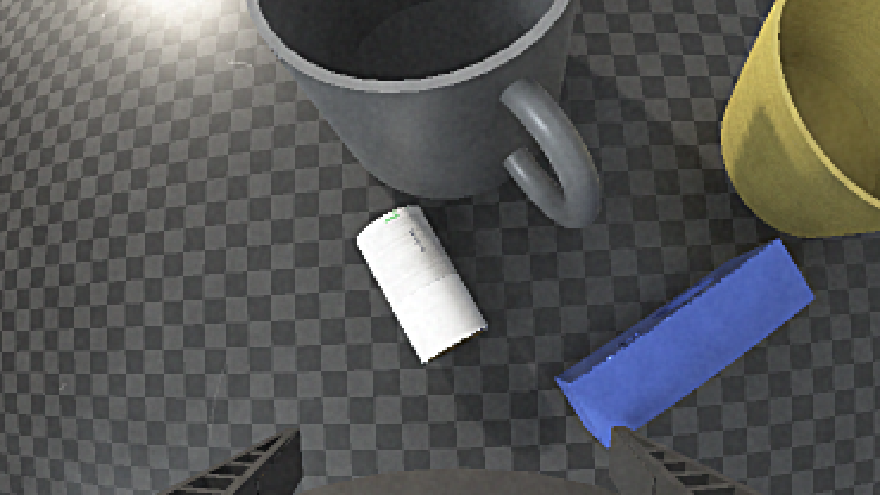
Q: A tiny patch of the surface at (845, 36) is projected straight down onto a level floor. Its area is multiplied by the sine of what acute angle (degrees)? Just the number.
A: 7
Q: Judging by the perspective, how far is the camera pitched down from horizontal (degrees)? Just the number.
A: 78
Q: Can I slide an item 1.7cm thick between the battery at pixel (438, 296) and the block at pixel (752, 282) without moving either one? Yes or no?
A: yes
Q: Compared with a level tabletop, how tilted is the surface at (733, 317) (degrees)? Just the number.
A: 0
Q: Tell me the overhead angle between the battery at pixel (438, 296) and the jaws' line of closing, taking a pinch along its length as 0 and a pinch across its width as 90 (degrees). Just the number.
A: 61
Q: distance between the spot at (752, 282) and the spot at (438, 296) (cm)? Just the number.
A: 10.1
